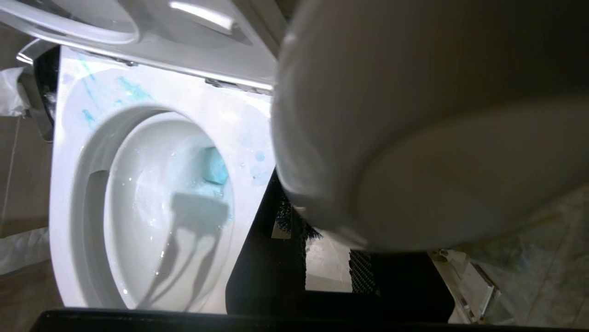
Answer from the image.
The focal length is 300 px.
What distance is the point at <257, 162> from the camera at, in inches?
Around 15.4 inches.
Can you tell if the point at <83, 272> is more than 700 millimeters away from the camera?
No.
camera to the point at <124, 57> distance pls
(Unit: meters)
Around 0.382 meters.
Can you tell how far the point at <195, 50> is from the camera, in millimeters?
Around 289 millimeters.
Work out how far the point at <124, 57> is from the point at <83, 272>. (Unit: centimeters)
Around 35.5 centimeters.
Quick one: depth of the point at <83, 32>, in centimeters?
Around 29.2 centimeters.
